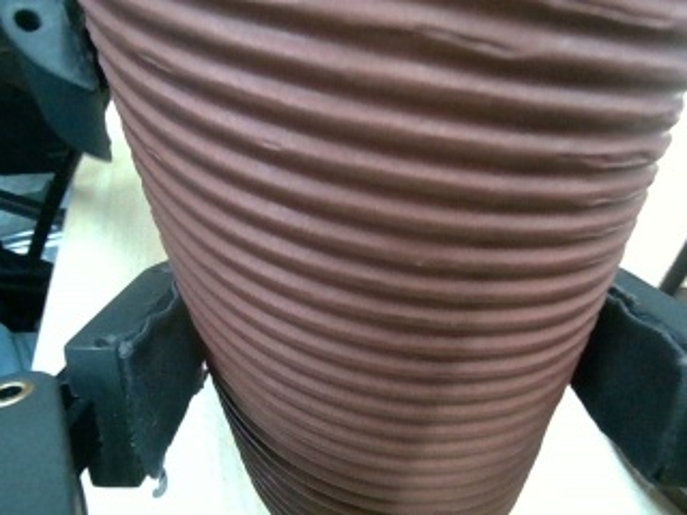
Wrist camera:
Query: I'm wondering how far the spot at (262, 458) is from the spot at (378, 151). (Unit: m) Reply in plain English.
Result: Roughly 0.061 meters.
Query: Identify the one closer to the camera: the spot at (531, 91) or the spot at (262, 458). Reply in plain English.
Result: It looks like the spot at (531, 91) is nearer.
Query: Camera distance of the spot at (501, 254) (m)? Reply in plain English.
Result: Maybe 0.051 meters.
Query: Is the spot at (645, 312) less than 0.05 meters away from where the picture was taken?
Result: no
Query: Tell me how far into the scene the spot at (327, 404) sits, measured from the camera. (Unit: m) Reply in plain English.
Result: Close to 0.065 meters.
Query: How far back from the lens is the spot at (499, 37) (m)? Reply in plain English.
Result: 0.039 meters or so.
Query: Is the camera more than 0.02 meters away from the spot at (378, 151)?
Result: yes
